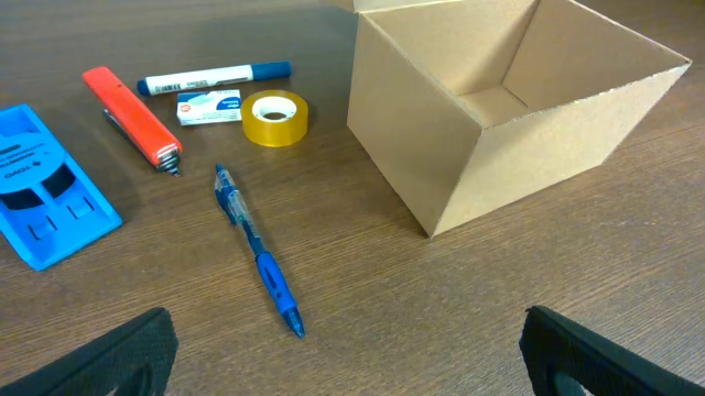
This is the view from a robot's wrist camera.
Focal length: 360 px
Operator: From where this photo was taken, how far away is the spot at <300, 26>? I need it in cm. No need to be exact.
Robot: It's roughly 43cm from the lens.
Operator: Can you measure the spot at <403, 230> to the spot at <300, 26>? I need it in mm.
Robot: Roughly 301mm in a straight line.
